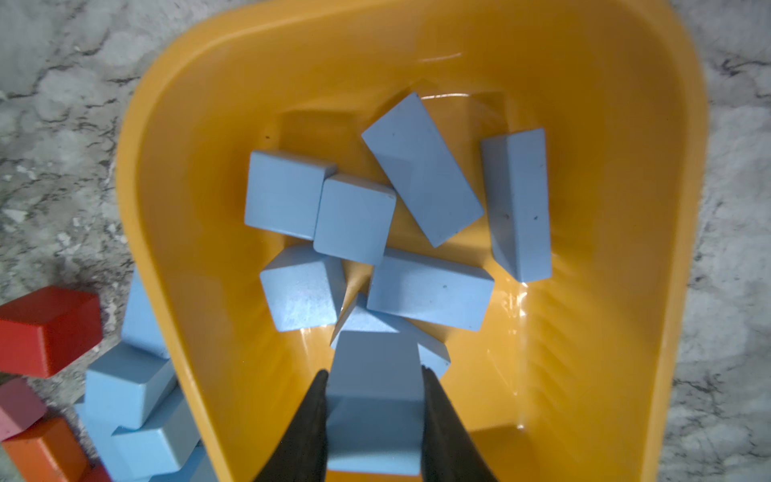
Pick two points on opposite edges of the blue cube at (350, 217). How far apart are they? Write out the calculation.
Physical size ≈ 3.0 cm
Edge pixels: (319, 210), (389, 227)
Apparent size = √((389 - 319)² + (227 - 210)²) = 72 px
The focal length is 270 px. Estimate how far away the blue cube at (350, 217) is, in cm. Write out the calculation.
Distance = focal length · physical size / apparent size = 270 · 3.0 / 72 = 11.2 cm
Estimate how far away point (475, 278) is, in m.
0.133
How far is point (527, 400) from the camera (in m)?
0.167
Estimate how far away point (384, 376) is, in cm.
8.2
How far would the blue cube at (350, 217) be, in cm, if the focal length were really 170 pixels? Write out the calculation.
Distance = focal length · physical size / apparent size = 170 · 3.0 / 72 = 7.1 cm
